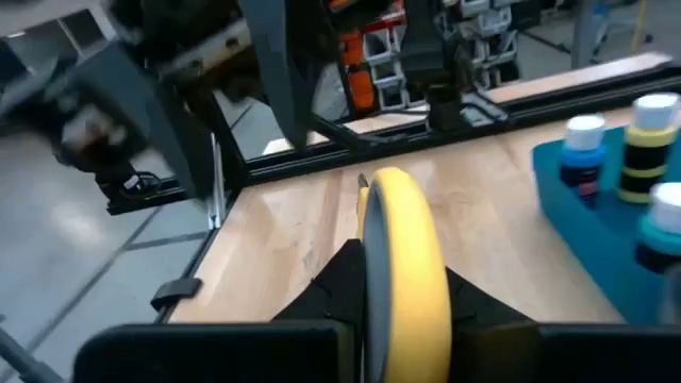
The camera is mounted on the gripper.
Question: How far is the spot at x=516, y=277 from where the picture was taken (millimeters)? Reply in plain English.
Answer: In this image, the depth of the spot at x=516, y=277 is roughly 303mm.

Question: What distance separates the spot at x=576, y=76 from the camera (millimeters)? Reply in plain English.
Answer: The spot at x=576, y=76 lies at roughly 593mm from the camera.

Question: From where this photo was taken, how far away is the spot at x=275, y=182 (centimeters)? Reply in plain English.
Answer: From the viewpoint of this photo, the spot at x=275, y=182 is 58.7cm away.

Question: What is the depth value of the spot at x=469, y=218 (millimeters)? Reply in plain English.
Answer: The spot at x=469, y=218 is at a depth of 382mm.

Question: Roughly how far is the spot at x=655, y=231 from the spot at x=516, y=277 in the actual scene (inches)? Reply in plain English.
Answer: Measured in 3D, the distance from the spot at x=655, y=231 to the spot at x=516, y=277 is 4.4in.

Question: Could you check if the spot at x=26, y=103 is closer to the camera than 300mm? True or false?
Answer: True.

